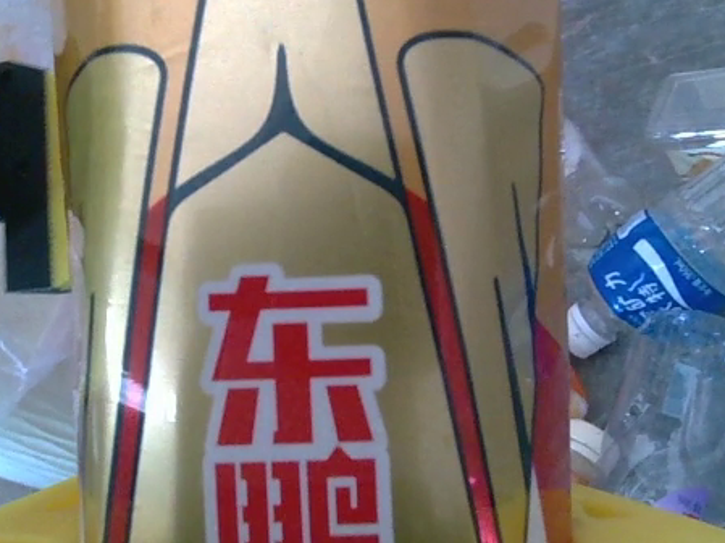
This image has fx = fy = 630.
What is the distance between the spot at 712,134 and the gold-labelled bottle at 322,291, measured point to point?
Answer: Approximately 15.4 inches.
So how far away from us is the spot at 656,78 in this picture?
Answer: Roughly 19.6 inches from the viewpoint.
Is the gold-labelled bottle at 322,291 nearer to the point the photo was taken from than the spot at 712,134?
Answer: yes
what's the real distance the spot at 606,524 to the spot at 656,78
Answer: ~19.7 inches
